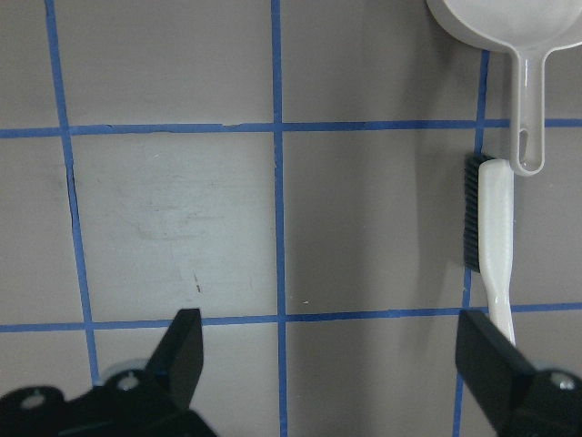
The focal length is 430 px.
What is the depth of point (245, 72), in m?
0.477
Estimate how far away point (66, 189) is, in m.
0.491
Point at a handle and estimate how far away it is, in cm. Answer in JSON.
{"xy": [528, 120], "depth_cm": 43.1}
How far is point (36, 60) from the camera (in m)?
0.461
